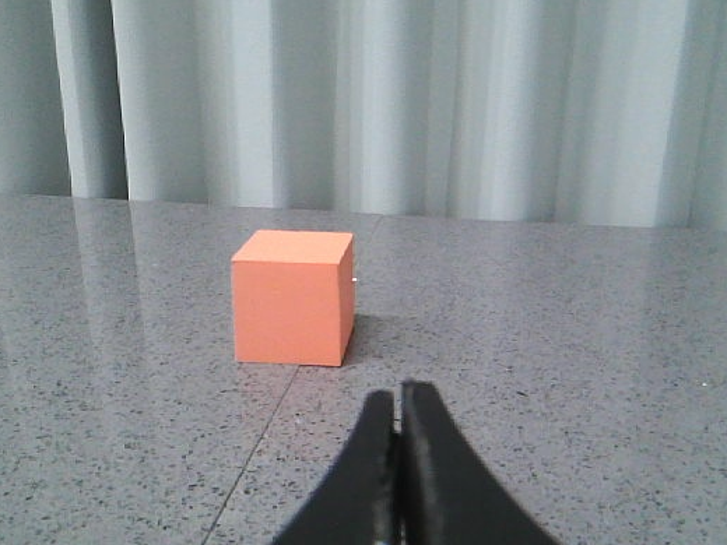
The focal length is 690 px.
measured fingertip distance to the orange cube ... 27cm
